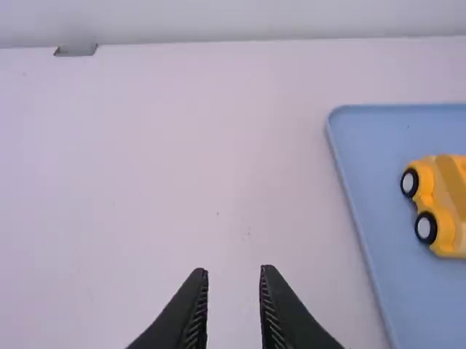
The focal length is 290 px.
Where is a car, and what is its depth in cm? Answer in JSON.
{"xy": [432, 181], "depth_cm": 25.7}
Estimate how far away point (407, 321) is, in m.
0.217
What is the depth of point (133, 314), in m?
0.224
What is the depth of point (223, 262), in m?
0.249
